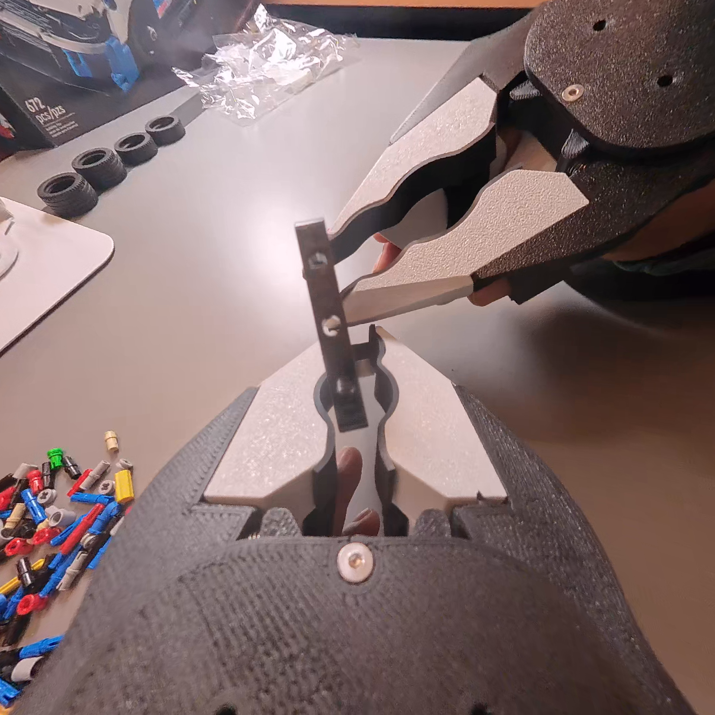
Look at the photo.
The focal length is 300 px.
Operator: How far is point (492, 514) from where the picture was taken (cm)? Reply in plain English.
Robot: Looks like 6.1cm.
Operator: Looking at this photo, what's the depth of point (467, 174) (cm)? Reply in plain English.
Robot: Somewhere near 12.4cm.
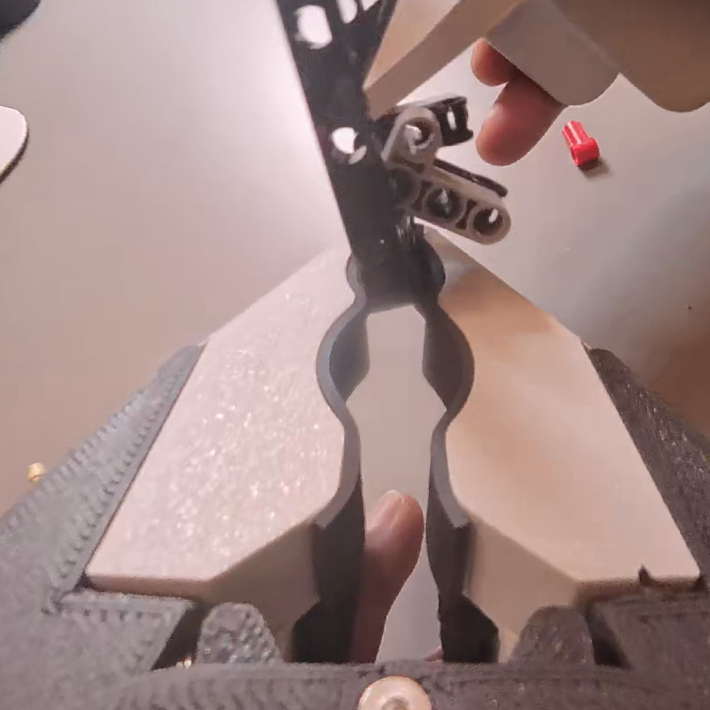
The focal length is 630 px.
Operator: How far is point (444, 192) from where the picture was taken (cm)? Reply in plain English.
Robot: Looks like 10.6cm.
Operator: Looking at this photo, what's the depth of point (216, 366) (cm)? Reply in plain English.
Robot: Somewhere near 9.5cm.
